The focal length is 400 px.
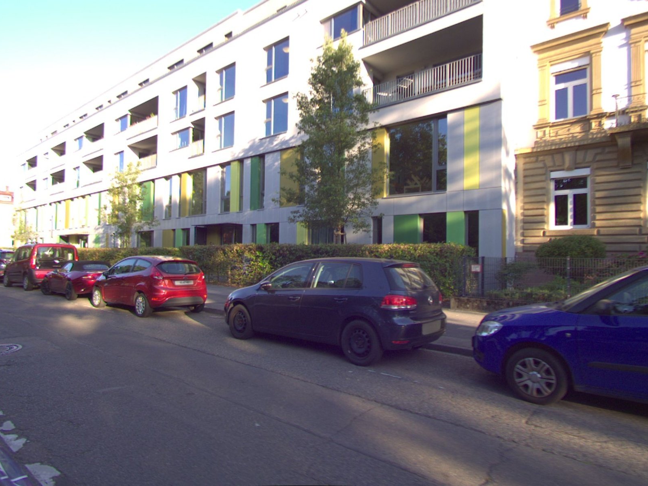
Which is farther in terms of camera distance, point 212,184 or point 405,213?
point 212,184

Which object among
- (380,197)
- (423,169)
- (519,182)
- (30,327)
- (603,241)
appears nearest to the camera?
(30,327)

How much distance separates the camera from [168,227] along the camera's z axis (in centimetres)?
2807

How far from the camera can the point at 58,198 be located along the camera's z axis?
138 ft

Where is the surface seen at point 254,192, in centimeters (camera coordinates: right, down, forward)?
(-391, -274, 2240)

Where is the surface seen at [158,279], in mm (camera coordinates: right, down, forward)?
(-3894, 833, 9321)

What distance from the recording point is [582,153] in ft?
46.8

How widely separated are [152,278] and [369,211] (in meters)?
8.66

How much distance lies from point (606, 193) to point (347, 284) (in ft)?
40.1

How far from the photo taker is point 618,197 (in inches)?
537

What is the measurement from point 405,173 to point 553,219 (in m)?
6.80

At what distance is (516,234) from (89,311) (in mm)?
14507

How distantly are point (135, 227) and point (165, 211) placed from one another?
332 centimetres

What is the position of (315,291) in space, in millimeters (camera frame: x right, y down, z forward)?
(-135, 714, 6100)

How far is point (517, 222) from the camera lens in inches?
612

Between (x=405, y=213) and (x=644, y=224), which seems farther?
(x=405, y=213)

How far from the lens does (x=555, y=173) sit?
14840 millimetres

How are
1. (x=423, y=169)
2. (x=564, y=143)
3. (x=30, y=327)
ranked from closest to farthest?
(x=30, y=327) < (x=564, y=143) < (x=423, y=169)

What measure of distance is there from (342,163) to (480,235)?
5616 mm

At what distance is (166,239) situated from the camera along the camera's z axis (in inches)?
1109

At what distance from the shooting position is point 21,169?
51687mm

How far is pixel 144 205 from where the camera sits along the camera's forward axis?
30.3 m

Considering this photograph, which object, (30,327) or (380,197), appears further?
(380,197)
